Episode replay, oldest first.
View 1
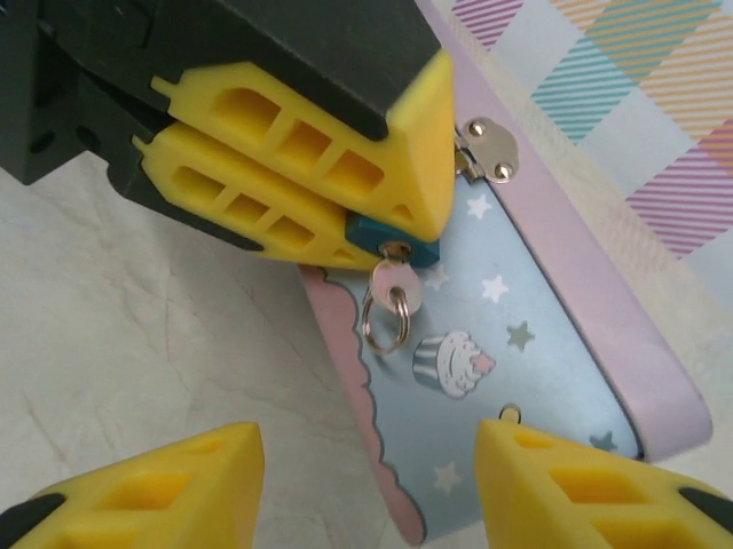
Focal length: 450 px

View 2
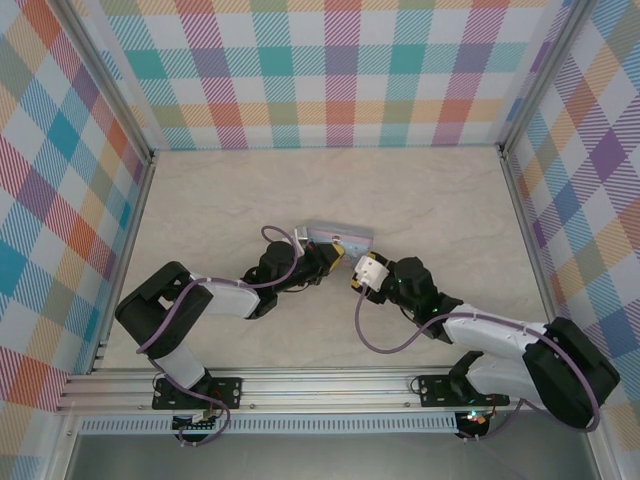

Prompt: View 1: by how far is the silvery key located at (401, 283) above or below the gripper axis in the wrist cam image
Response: 2.3 centimetres up

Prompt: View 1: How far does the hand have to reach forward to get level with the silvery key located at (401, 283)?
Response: Approximately 2.9 centimetres

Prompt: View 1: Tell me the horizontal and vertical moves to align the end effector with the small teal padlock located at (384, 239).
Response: 0.4 centimetres right, then 3.2 centimetres up

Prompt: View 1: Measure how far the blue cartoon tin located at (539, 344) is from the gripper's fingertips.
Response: Approximately 4.9 centimetres

